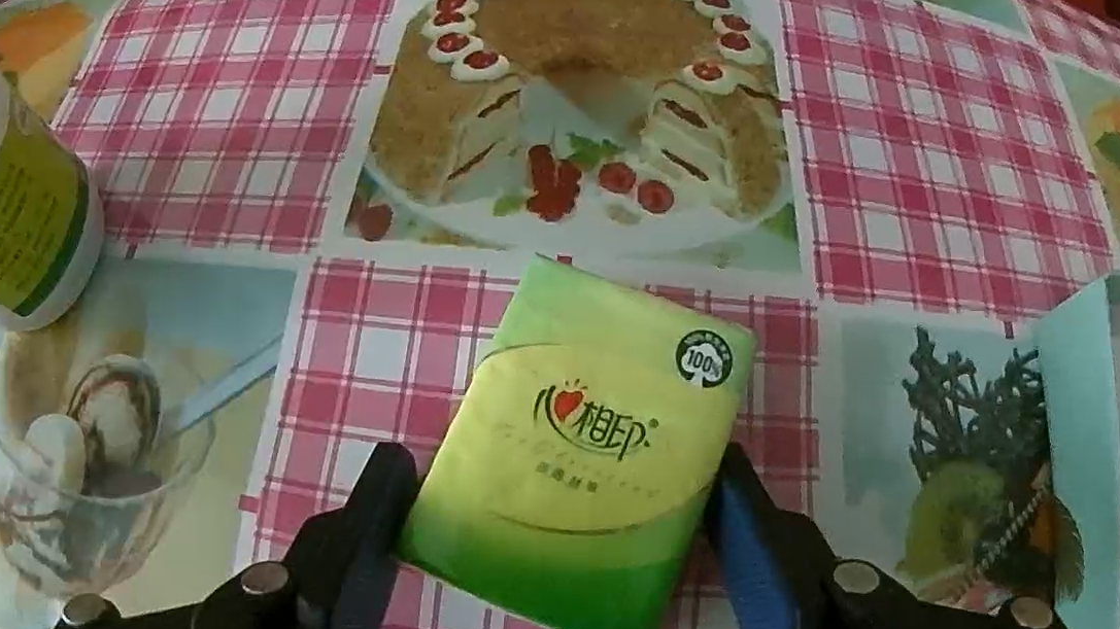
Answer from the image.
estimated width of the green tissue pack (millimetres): 45
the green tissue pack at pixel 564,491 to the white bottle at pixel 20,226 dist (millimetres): 141
